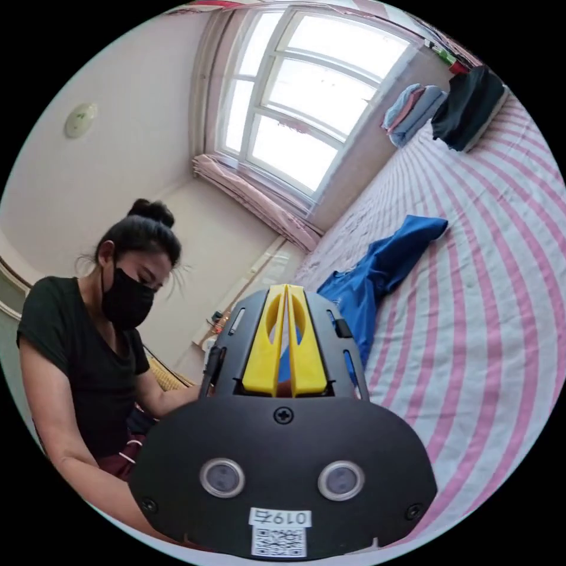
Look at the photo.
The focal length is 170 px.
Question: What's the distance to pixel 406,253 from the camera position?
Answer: Close to 32.4 centimetres.

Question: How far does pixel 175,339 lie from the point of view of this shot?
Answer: 226.2 centimetres from the camera.

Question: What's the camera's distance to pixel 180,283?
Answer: Looks like 255.3 centimetres.

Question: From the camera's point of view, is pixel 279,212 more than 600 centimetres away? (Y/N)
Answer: N

